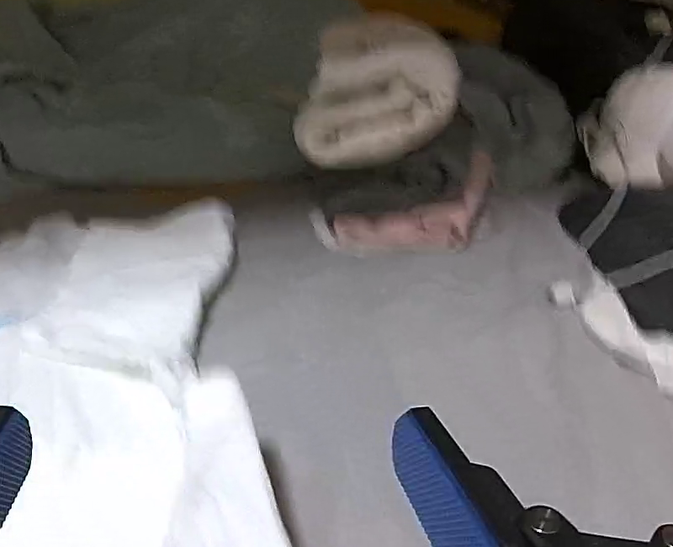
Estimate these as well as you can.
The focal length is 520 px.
What's the camera's distance to the crumpled grey-green duvet located at (63, 106)? A rough figure will do. Spell it out.
Answer:
Sixty-one centimetres.
distance camera the white T-shirt located at (95, 489)
A rough figure will do. Spell it out.
Answer:
Twenty-one centimetres.
Measure the spot at (199, 193) to the grey bedsheet located at (381, 358), straight line. A rough figure will do. Spell it out.
Answer:
Thirty-six centimetres.
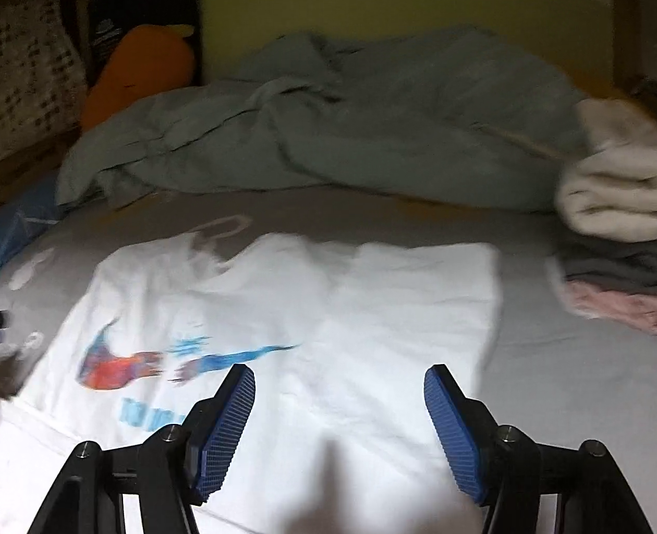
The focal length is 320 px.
What's the camera's distance to the orange cushion located at (143, 75)? A rough figure will do. Spell it out.
Answer:
Seventy-six centimetres.
distance camera the grey bed sheet located at (575, 367)
A rough figure will do. Spell it out.
Answer:
Nineteen centimetres.
Measure the crumpled grey-green duvet located at (367, 128) to the spot at (265, 516), straight line. A rough figure will do. Spell it out.
Answer:
Forty-nine centimetres.
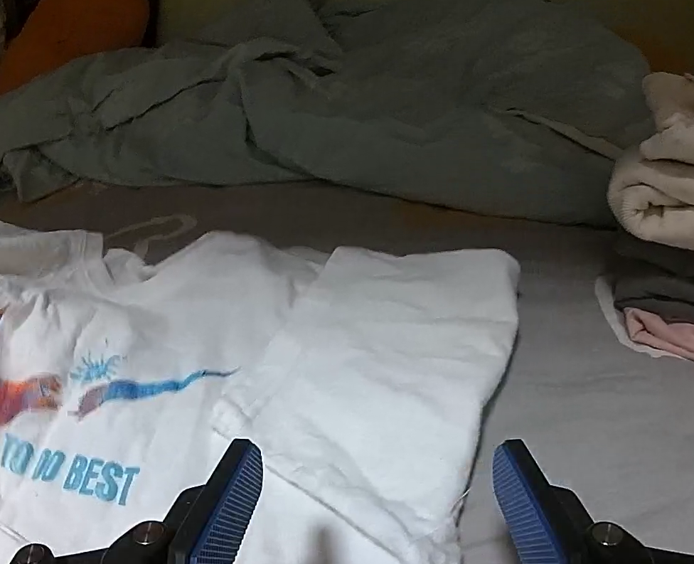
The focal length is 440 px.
What's the camera's distance to the grey bed located at (593, 422)? A rough figure will do. Spell it out.
Answer:
Twenty centimetres.
distance camera the folded-over sleeve located at (394, 351)
A rough figure will do. Spell it out.
Answer:
Twenty-three centimetres.
Measure the spot at (625, 451) to the folded-over sleeve located at (394, 351), straight line. A rough figure will do. Spell it out.
Answer:
Fourteen centimetres.
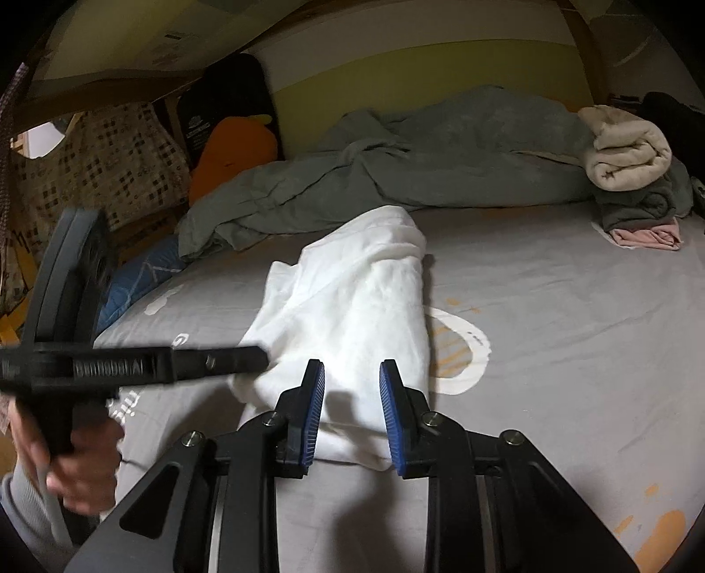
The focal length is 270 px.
What's the camera's distance to the rumpled grey-green duvet located at (419, 168)? A rough figure will do. Spell it out.
Answer:
Fifty centimetres.
distance camera the spot at (370, 285)
A rough figure will do. Spell it out.
Answer:
Twenty centimetres.
Measure the spot at (541, 348) to the rumpled grey-green duvet located at (419, 168), straight line. A rough figure will do. Spell it out.
Answer:
Forty-six centimetres.
